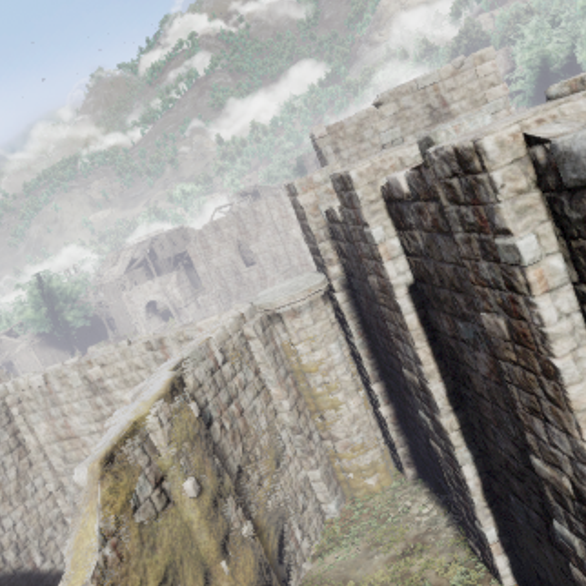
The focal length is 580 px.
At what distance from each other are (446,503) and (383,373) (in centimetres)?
350

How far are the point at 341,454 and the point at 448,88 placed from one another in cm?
1276

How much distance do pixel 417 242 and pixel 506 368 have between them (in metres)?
2.83

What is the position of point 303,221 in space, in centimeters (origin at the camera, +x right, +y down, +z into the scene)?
(21, -187, 1546)

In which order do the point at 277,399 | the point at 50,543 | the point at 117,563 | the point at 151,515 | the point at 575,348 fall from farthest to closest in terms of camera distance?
1. the point at 50,543
2. the point at 277,399
3. the point at 151,515
4. the point at 117,563
5. the point at 575,348

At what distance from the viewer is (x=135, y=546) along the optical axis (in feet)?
30.7

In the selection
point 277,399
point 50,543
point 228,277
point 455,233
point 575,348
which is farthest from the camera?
point 228,277

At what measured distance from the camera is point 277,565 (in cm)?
1319

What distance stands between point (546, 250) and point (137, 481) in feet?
24.5

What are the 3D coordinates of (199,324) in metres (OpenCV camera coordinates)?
(-2.58, 0.88, 15.58)

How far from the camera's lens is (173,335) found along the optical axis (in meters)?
16.0

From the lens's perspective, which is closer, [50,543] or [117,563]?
[117,563]

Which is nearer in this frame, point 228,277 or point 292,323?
point 292,323

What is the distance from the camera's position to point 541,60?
58933 mm

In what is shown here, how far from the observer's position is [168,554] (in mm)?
10021

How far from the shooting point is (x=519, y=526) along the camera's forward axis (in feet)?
33.9

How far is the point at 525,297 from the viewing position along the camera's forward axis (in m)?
6.17

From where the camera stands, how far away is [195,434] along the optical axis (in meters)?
11.3

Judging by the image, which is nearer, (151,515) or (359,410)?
(151,515)

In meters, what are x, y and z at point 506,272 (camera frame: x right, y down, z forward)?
(2.21, -0.21, 6.31)

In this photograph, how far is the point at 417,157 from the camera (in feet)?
33.1

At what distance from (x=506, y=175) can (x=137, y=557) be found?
26.2ft

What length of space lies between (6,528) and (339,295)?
12902 mm
